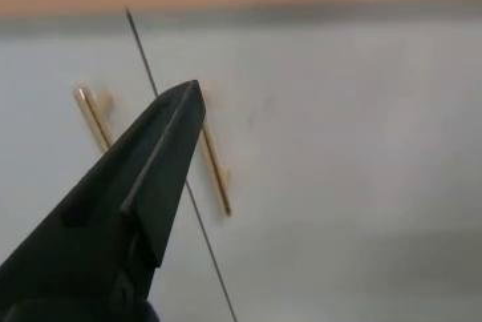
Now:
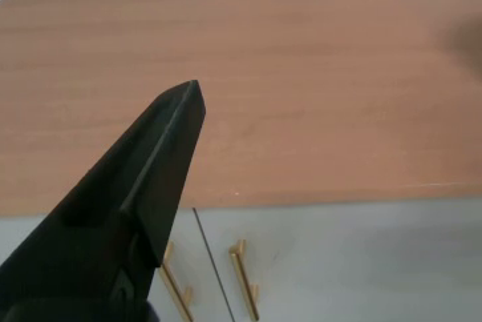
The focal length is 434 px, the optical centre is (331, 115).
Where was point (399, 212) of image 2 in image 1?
[422, 16]
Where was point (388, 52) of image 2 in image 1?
out of view
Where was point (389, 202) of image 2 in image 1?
out of view
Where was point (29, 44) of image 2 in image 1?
out of view
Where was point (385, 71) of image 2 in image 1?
out of view
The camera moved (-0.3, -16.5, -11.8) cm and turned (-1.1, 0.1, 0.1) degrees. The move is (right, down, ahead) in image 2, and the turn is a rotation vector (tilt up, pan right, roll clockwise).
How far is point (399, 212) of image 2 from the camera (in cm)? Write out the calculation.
Same point in image 1: (422, 16)
Lens distortion: small
Without the rotation = (422, 16) rotated by (1.1, -0.1, -0.1) degrees = (421, 7)
Shift in y = 7 - 212 = -205 px
Pixels from centre = 7 - 115 = -108 px
Depth = (focal length * move down - pixels from centre * move ahead) / shift = (434 * (-16.5) - (-108) * (-11.8)) / (-205) = (-7161 - 1274.4) / (-205) = -8435.4 / (-205) = 41.1 cm
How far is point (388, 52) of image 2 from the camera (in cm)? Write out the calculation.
Same point in image 1: out of view, so can't triangulate
Depth by eye ≈ 57.8 cm
